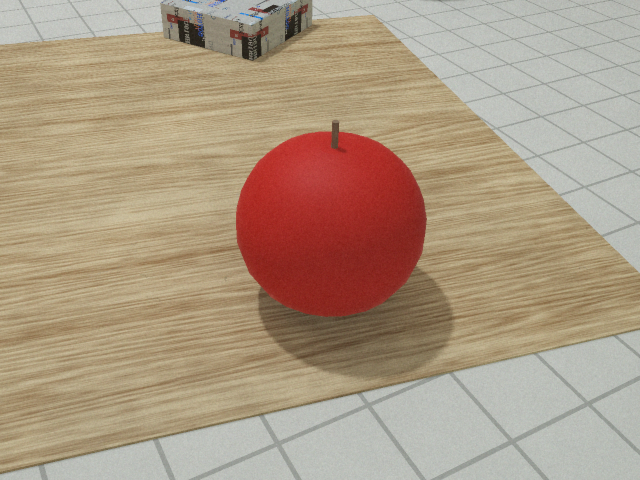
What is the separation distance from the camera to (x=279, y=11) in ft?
1.581

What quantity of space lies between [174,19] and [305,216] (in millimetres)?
308

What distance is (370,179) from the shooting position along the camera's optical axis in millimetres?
240

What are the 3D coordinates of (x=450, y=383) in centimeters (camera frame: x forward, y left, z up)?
(25.2, -4.7, -5.2)

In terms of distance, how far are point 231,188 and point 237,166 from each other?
0.021 metres

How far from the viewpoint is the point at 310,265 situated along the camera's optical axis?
0.237 metres

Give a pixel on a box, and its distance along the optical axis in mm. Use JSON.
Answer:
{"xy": [235, 24], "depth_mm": 463}

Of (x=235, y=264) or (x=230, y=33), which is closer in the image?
(x=235, y=264)

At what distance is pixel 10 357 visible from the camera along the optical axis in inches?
10.01

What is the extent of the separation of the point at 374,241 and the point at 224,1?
12.46 inches

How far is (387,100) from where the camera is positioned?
432mm

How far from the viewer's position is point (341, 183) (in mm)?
236

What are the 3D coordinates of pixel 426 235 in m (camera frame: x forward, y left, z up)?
(0.321, -0.049, 0.002)

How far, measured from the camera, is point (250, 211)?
0.247 metres

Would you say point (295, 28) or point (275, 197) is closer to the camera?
point (275, 197)

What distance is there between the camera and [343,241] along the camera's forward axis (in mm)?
234

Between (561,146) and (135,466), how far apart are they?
290 millimetres

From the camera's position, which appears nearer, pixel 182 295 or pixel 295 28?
pixel 182 295
